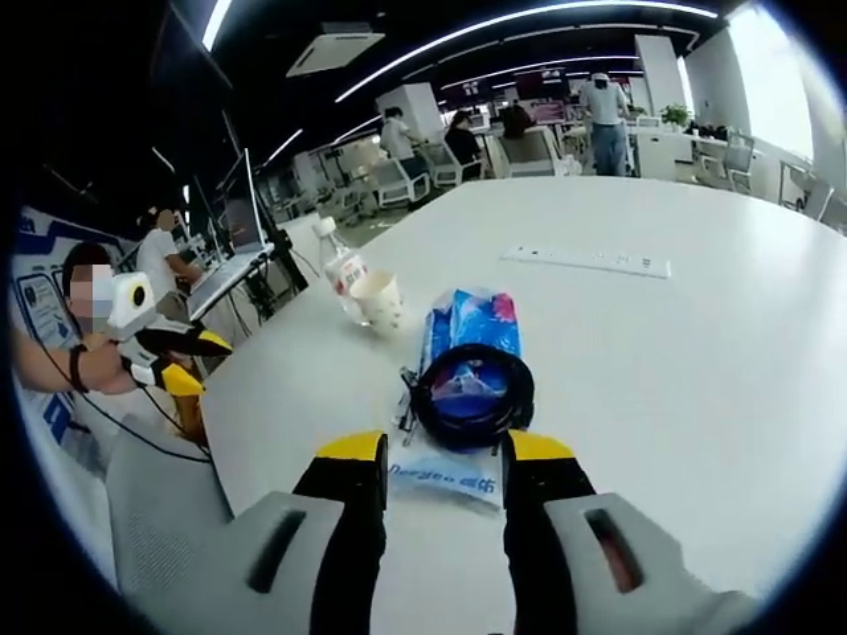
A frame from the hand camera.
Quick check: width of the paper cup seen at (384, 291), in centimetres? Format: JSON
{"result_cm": 5.3}

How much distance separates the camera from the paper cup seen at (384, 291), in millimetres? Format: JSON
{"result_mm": 338}

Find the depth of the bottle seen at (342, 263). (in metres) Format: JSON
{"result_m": 0.370}

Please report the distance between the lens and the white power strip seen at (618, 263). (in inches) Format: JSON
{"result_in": 14.2}

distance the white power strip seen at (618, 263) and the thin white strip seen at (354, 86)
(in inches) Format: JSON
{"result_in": 229.4}

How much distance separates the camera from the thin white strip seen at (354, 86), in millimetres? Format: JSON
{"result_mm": 3921}

